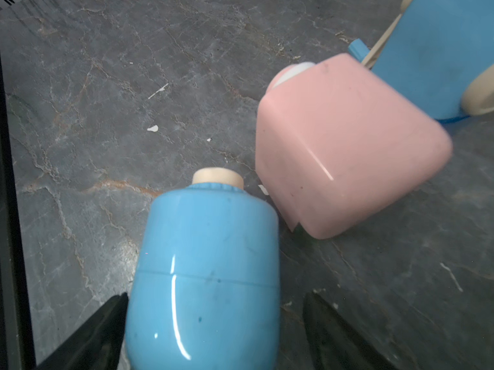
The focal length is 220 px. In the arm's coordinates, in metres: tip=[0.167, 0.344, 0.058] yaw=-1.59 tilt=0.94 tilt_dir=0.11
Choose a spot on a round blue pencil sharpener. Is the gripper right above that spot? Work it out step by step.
Round blue pencil sharpener: pixel (204, 256)
Going straight down, the gripper lands at: (217, 304)
Offset right in the image: about 0.002 m
Offset up in the image: about 0.013 m
Image right, in the arm's axes = (cos(yaw), sin(yaw)) = (cos(-1.59), sin(-1.59)) = (-0.019, -1.000)
Image up, in the arm's axes = (-sin(yaw), cos(yaw)) = (1.000, -0.019)
Move = offset right * image right + offset up * image up = 0.002 * (-0.019, -1.000) + 0.013 * (1.000, -0.019) = (0.013, -0.002) m
Goal = tip + move = (0.167, 0.344) + (0.013, -0.002) = (0.180, 0.342) m
Length of the move = sqrt(0.013^2 + (-0.002)^2) = 0.013 m
Lined up (within 0.02 m)? 0.013 < 0.02, so yes
